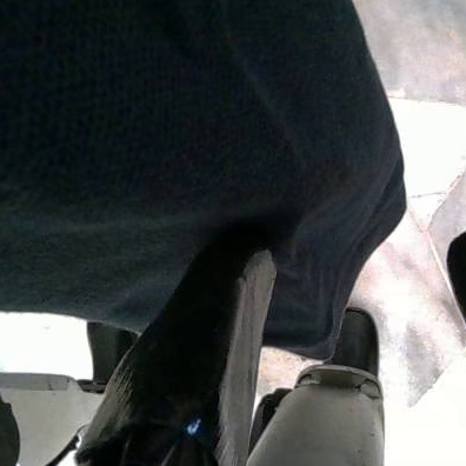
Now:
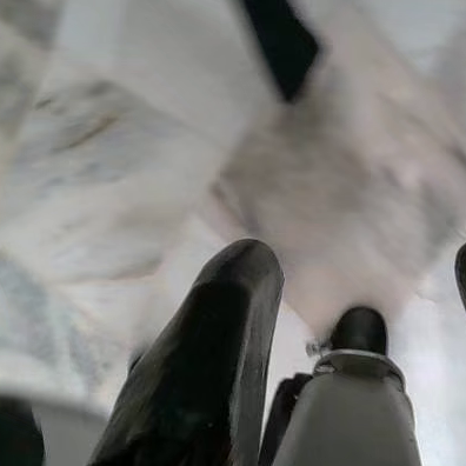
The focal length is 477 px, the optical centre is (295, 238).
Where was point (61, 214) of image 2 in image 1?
hidden
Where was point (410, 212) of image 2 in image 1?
[395, 355]
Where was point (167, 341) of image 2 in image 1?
on the gripper
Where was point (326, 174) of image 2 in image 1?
hidden
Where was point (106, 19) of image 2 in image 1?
hidden
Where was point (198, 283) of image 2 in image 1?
on the gripper
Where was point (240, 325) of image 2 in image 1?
on the gripper
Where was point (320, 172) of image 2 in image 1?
hidden
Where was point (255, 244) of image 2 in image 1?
on the gripper
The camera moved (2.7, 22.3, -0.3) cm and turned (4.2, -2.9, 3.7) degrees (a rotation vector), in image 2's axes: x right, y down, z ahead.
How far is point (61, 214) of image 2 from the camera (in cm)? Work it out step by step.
In image 1: hidden, so can't triangulate
Depth: about 73.0 cm
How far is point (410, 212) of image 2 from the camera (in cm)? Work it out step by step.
In image 1: (395, 355)
Lens distortion: small
Without the rotation = (395, 355) rotated by (-4.2, 2.9, -3.7) degrees = (432, 387)
Shift in y = 387 - 212 = 175 px
Pixels from centre = 387 - 238 = 149 px
Depth = (focal length * move down - pixels from centre * move ahead) / shift = (477 * 22.3 - 149 * (-0.3)) / 175 = (10637.1 - (-44.7)) / 175 = 10681.8 / 175 = 61.0 cm
